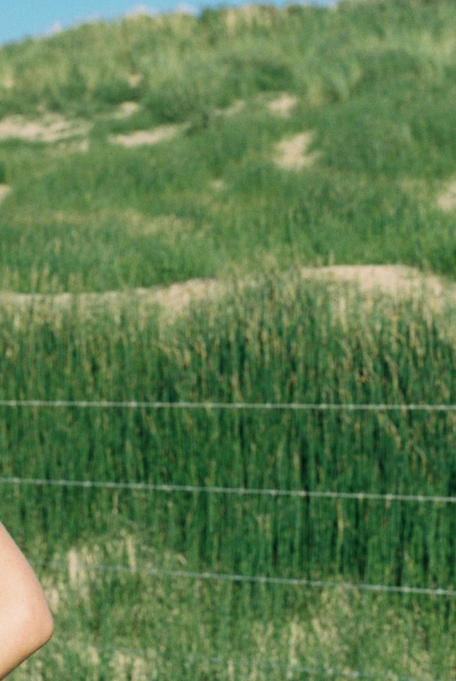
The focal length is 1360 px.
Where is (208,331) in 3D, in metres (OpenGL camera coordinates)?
(-0.08, 0.03, -5.33)

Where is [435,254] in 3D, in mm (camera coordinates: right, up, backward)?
(1420, 586, -9259)

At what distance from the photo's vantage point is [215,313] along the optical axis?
5.50 meters

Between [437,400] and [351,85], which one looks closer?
[437,400]

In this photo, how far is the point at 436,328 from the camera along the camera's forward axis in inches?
192

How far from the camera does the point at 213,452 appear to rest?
464 cm

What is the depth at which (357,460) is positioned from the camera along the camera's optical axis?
4496 millimetres

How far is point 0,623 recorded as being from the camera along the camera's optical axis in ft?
3.51

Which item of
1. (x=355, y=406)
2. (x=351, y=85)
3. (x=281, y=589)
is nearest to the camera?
(x=355, y=406)

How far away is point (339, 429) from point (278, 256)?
5.86 m

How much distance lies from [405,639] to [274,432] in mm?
971

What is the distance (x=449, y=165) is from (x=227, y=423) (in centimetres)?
1034

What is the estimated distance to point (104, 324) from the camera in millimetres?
5699

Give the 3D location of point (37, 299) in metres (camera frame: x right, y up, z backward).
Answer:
(-1.06, 0.23, -7.55)

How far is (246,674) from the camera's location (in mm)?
3160

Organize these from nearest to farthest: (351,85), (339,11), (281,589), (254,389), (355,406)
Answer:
(355,406) < (281,589) < (254,389) < (351,85) < (339,11)

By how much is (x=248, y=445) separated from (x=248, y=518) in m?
0.27

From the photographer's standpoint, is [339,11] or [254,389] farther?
[339,11]

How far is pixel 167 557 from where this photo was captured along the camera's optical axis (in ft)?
14.8

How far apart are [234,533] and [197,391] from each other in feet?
2.79

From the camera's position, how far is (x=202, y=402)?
14.9ft

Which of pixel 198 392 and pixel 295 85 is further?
pixel 295 85

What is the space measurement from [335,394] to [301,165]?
1122cm
